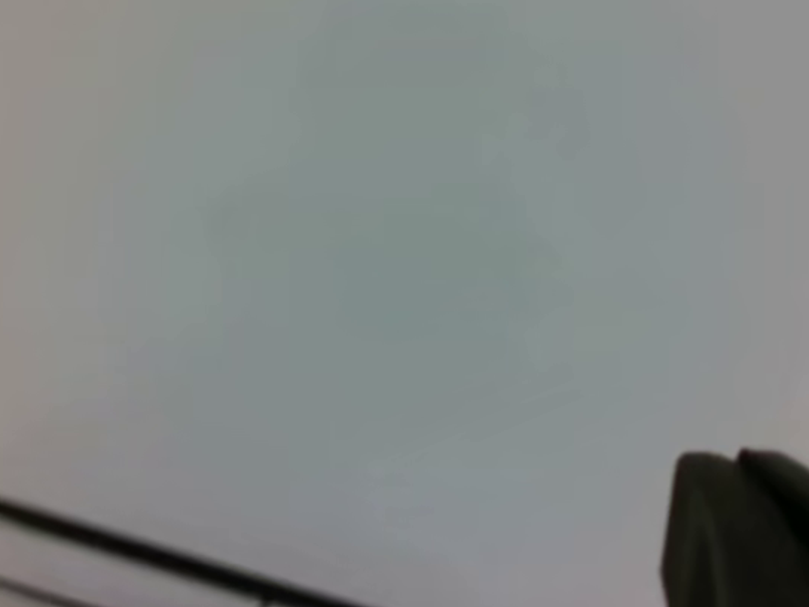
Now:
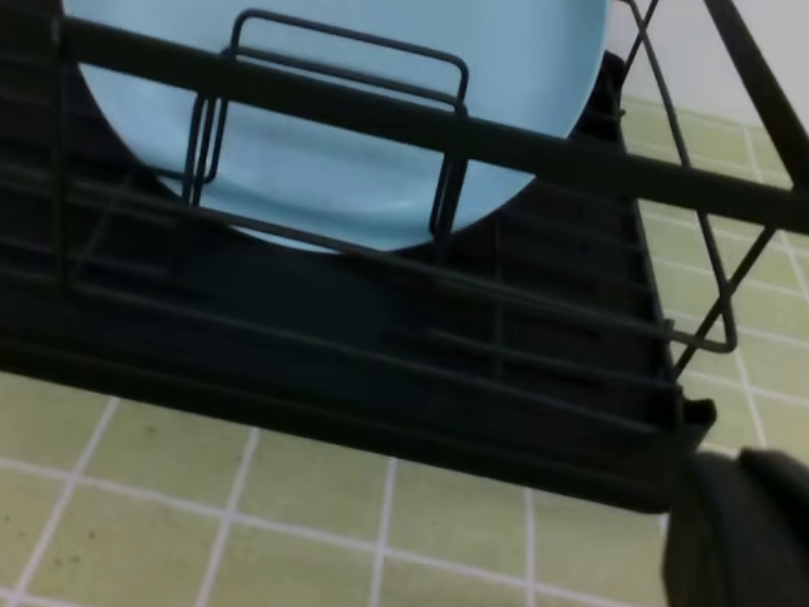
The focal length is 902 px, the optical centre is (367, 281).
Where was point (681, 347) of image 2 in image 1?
out of view
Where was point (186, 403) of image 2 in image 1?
out of view
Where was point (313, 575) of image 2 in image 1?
out of view
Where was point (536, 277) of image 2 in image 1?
out of view
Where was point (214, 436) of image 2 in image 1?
out of view
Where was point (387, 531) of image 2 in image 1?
out of view
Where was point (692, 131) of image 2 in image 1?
out of view
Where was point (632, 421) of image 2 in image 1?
out of view
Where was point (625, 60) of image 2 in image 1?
out of view
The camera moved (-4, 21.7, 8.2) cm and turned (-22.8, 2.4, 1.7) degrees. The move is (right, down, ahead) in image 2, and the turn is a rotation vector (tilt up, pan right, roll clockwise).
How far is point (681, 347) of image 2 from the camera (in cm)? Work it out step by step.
Match in image 1: out of view, so can't triangulate
Estimated depth ≈ 37.6 cm
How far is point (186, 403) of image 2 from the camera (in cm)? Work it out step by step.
Match in image 1: out of view, so can't triangulate
Estimated depth ≈ 31.8 cm
